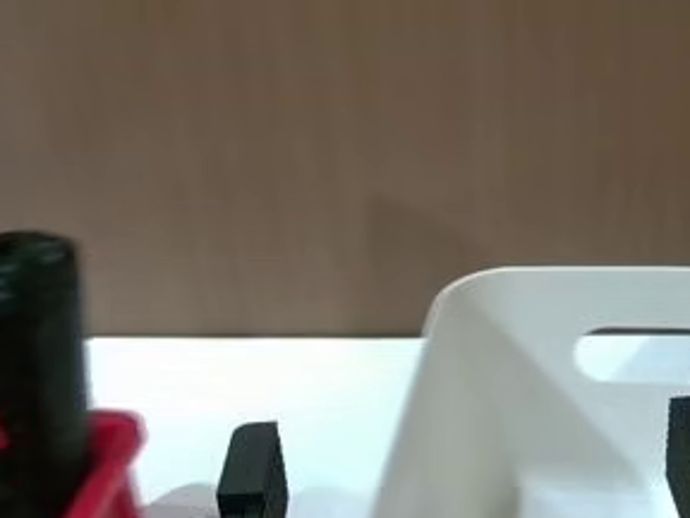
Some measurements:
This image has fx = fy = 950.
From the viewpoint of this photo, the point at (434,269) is 564 millimeters away.
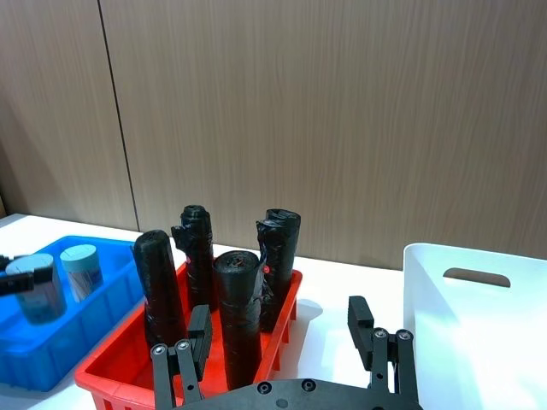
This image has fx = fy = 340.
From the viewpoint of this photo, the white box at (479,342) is 440 millimeters away.
